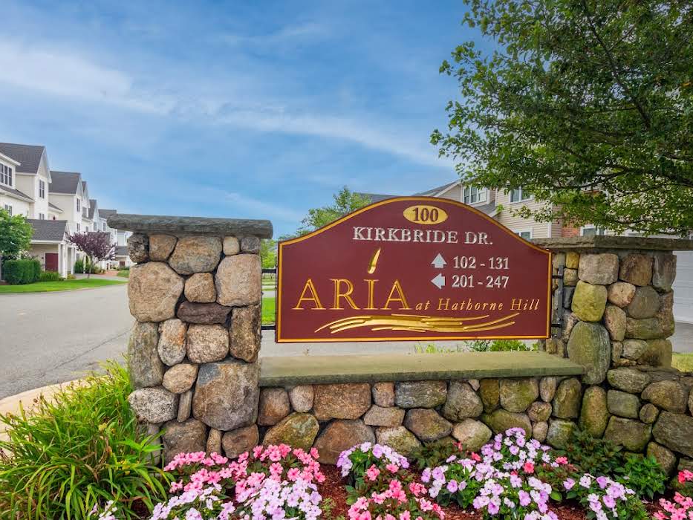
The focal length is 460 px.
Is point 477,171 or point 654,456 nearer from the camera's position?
point 654,456

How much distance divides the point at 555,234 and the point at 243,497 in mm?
15042

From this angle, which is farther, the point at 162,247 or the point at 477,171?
the point at 477,171

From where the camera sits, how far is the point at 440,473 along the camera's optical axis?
8.78 feet

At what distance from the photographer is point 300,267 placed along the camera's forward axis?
3.10 meters

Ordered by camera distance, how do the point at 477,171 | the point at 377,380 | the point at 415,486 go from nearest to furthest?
1. the point at 415,486
2. the point at 377,380
3. the point at 477,171

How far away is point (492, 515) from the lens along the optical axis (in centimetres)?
246

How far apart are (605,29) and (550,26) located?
358 mm

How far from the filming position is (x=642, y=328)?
3105mm

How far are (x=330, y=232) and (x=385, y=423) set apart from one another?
1.34 m

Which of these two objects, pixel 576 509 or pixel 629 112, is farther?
pixel 629 112

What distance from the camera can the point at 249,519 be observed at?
2388 mm

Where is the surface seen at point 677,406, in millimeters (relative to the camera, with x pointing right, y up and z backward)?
(2145, -952, -2755)

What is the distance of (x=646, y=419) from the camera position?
2907 mm

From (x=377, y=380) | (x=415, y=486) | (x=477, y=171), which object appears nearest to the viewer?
(x=415, y=486)

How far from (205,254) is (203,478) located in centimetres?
126

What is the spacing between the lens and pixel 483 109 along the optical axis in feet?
13.0

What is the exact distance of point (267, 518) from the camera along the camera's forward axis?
2.42 m

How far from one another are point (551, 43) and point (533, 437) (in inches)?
109

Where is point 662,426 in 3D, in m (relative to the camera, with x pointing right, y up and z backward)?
(2.09, -1.10, -2.82)

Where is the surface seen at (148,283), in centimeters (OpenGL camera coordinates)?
(-114, -14, -280)

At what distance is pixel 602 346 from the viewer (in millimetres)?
3086

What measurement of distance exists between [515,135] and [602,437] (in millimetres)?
2606
